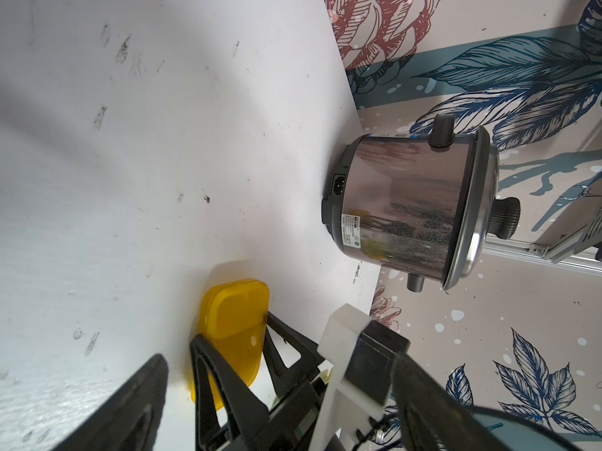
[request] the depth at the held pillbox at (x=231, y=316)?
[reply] ~20.9 centimetres
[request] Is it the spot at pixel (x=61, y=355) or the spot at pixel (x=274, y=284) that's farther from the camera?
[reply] The spot at pixel (x=274, y=284)
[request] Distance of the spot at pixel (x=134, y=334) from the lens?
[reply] ~15.7 centimetres
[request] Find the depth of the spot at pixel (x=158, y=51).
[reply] ~14.0 centimetres
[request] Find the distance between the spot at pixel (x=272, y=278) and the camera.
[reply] ~29.4 centimetres
